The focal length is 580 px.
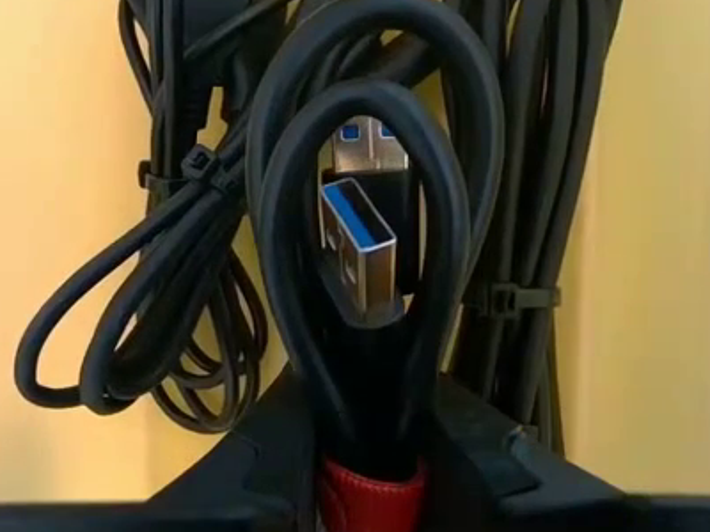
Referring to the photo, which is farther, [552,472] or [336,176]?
[336,176]

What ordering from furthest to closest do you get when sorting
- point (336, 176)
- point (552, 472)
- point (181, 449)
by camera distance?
point (181, 449), point (336, 176), point (552, 472)

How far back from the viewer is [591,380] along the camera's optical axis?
0.13 meters

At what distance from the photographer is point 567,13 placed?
0.339 ft

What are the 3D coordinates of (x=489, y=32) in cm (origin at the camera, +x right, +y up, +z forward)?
(2.3, 4.1, 10.5)

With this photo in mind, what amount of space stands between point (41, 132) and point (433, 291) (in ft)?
0.45

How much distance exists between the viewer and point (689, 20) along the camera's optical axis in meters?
0.12

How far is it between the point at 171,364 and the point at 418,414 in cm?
5.5

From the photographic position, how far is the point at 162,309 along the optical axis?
0.11 metres

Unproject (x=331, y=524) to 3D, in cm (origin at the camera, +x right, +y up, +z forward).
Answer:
(-0.4, -3.7, 8.3)

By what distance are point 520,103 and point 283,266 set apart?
0.05m

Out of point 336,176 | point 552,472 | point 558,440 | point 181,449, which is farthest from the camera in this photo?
point 181,449

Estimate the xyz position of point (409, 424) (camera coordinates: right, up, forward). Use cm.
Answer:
(0.8, -2.3, 8.6)

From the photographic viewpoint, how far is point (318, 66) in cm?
8.9

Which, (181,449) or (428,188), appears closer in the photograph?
(428,188)

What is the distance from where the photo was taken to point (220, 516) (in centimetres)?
3.5

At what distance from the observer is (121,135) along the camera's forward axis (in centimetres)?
15.6

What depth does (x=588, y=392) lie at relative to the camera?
126 millimetres

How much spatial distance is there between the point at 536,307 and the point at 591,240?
0.03 metres

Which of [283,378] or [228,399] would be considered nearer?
[283,378]

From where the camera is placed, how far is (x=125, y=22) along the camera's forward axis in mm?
131

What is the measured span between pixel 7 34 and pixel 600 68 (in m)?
0.16

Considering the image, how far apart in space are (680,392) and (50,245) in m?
0.16
